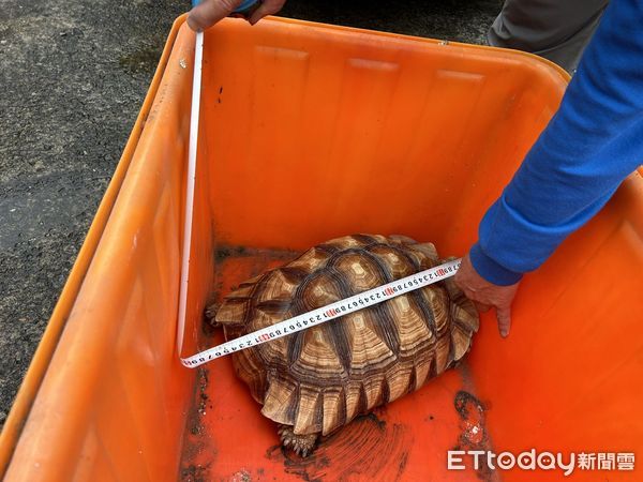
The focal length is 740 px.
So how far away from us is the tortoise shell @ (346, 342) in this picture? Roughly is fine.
1141 millimetres
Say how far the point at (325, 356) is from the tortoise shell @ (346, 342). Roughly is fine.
39 millimetres
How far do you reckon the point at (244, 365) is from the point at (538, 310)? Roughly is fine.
466 millimetres
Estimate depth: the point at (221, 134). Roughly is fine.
1232 millimetres
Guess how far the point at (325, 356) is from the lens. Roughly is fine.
1134 millimetres
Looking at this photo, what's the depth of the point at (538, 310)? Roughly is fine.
1133 millimetres
